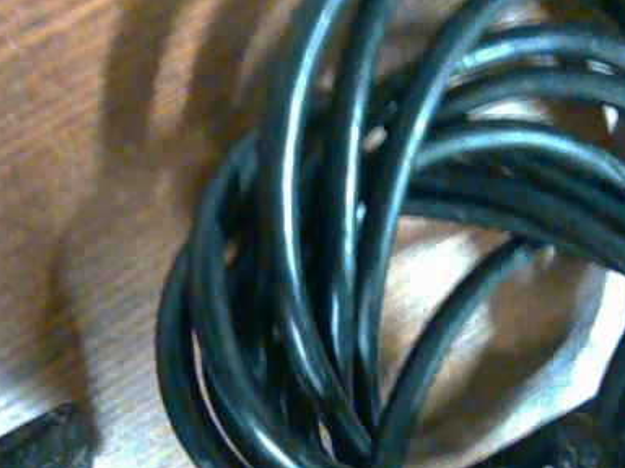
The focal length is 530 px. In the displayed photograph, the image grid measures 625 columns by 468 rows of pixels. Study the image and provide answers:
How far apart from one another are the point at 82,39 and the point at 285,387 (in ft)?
0.207

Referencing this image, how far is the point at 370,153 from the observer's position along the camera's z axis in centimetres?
8.6

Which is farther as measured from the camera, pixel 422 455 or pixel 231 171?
pixel 422 455

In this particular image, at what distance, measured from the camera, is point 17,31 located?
82 mm

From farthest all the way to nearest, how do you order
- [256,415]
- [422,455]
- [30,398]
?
[422,455] → [30,398] → [256,415]

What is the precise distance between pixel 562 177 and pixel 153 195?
0.072m

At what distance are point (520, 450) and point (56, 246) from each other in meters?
0.099

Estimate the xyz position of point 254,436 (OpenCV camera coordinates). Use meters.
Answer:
(-0.008, 0.030, 0.077)

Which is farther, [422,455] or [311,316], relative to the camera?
[422,455]

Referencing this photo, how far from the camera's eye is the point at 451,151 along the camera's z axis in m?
0.087

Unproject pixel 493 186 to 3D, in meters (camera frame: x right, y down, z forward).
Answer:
(0.032, -0.008, 0.092)

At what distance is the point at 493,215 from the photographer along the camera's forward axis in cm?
9.3

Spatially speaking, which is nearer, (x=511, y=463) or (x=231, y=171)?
(x=231, y=171)

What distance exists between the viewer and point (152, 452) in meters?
0.105

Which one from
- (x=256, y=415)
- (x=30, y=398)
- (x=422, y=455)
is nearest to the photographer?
(x=256, y=415)

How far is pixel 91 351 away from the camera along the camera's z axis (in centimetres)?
9.7

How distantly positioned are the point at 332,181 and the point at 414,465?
0.252 ft

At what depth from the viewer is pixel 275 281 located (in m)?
0.078

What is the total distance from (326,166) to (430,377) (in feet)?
0.127

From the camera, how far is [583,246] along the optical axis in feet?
0.302

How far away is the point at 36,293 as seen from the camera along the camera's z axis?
92 millimetres

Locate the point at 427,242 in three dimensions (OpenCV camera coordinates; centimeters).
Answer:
(2.3, 0.2, 10.6)

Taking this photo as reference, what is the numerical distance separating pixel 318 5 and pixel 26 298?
6.8cm
